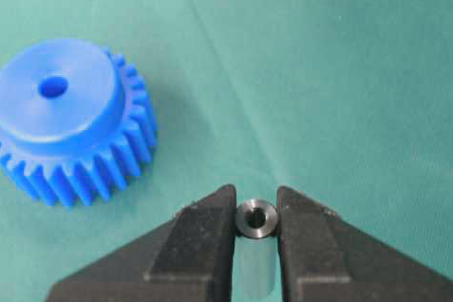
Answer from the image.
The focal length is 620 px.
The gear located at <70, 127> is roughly 79 millimeters across.
